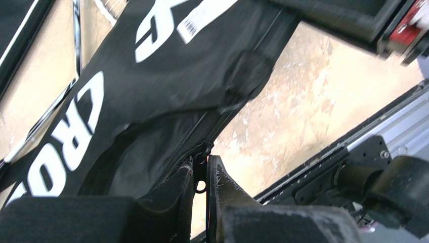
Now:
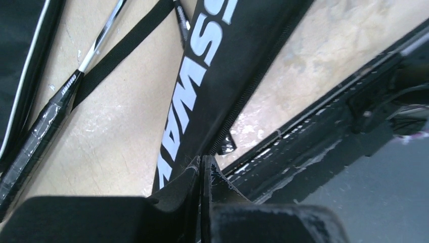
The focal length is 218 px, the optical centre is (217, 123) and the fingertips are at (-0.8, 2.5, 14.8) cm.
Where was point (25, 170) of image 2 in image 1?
out of view
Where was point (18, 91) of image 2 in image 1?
out of view
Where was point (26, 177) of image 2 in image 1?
out of view
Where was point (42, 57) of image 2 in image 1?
out of view
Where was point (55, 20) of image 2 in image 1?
out of view
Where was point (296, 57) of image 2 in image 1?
[242, 150]
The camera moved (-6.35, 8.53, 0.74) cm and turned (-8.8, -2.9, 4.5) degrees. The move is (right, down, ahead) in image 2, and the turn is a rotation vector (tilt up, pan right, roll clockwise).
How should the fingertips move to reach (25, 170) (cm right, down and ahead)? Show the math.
Match in image 1: out of view, so can't triangulate
Estimated depth ~ 25.8 cm
Right of the camera ~ -23.1 cm
Down from the camera ~ 5.6 cm
From the fingertips = (right, down, depth) - fingertips = (-23.1, 5.6, 25.8) - (-0.8, 2.5, 14.8) = (-22.3, 3.1, 11.0) cm
Is that point where the fingertips would close? no
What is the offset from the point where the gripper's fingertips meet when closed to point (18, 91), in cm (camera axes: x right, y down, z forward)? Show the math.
Match in image 1: out of view, so can't triangulate
Estimated depth ~ 24.7 cm
Right of the camera ~ -22.8 cm
Down from the camera ~ -3.7 cm
From the fingertips = (right, down, depth) - fingertips = (-22.8, -3.7, 24.7) - (-0.8, 2.5, 14.8) = (-22.0, -6.2, 9.9) cm
Is that point where the fingertips would close? no
